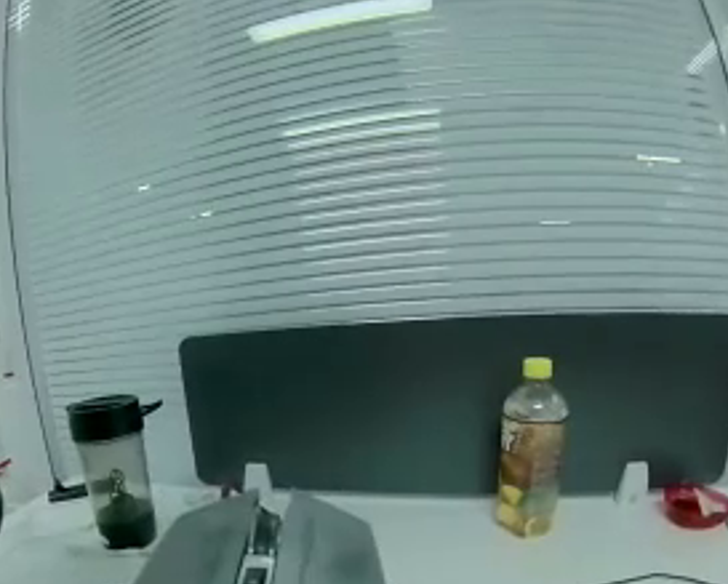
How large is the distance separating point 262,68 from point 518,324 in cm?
51.0

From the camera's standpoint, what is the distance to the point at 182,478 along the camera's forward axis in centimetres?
57.7

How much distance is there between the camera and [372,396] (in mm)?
532

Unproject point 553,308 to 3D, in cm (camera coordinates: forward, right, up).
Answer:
(55.5, 25.6, -1.4)

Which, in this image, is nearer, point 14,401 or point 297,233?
point 297,233

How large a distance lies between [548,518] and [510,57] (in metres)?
0.600

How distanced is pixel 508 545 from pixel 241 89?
0.717m

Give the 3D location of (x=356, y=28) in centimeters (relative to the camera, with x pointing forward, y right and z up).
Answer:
(58.3, 0.6, 39.1)

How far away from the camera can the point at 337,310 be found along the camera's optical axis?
1.875ft

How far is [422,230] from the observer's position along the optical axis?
570 millimetres

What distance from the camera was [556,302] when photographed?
55.5 centimetres

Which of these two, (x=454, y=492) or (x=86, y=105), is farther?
(x=86, y=105)

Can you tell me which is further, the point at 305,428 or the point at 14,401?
the point at 14,401

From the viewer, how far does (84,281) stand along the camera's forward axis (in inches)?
23.72

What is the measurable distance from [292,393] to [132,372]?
296mm

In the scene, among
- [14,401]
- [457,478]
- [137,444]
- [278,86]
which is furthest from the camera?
[14,401]

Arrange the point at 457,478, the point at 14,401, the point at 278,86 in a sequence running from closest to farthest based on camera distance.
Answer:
the point at 457,478 < the point at 278,86 < the point at 14,401

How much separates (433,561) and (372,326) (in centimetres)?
29.5

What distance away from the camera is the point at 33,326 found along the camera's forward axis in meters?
0.610

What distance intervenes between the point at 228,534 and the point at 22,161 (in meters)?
0.886

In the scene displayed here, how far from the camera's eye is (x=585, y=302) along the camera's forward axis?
55.3cm

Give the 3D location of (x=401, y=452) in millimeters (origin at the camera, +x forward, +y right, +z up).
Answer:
(529, 58, -214)

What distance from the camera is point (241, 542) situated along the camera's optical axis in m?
0.087
